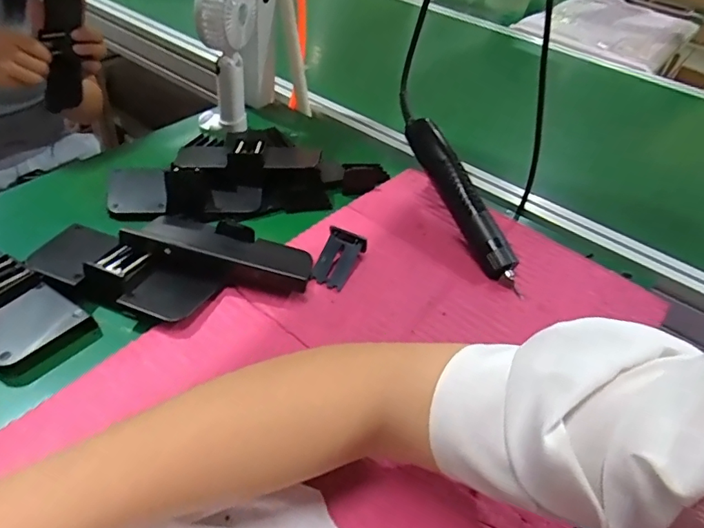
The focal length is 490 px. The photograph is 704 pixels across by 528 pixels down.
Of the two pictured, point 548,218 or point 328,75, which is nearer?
point 548,218

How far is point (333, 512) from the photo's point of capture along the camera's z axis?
31.6cm

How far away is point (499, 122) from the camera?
126.9 centimetres

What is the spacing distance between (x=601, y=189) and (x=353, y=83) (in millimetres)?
799

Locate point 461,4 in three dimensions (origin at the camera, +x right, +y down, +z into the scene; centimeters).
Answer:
(30.5, -72.8, 137.5)

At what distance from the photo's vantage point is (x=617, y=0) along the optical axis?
4.275 feet

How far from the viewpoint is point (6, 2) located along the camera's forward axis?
677 mm

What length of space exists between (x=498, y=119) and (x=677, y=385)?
1.16 metres

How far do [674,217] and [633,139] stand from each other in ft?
0.86

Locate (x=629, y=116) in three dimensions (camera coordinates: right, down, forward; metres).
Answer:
(0.582, -0.311, 1.043)

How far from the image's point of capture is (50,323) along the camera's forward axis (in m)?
0.45

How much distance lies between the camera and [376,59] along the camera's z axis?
141.1 centimetres

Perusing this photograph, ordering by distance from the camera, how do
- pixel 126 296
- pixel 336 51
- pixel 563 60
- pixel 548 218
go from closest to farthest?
1. pixel 126 296
2. pixel 548 218
3. pixel 563 60
4. pixel 336 51

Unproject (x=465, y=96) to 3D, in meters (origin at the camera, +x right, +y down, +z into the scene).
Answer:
(0.288, -0.428, 1.252)

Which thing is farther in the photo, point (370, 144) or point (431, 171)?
point (370, 144)

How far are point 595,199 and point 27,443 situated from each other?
49.88 inches

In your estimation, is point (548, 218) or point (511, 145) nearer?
point (548, 218)

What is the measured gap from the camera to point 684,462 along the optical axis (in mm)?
194

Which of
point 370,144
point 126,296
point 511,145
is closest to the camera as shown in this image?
point 126,296

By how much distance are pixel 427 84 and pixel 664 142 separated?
1.838ft

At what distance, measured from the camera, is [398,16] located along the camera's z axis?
4.023 ft

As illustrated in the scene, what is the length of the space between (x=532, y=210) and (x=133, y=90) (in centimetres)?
161.2

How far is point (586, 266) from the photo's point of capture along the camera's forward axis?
52.3 cm
